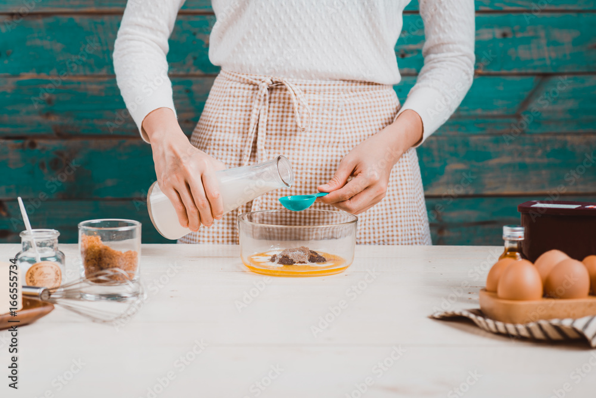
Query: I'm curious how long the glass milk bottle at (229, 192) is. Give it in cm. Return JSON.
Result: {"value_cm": 20.3}
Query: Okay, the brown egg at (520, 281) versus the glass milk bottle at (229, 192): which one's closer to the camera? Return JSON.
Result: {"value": "brown egg"}
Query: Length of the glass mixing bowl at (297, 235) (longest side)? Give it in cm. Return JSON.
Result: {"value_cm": 15.4}
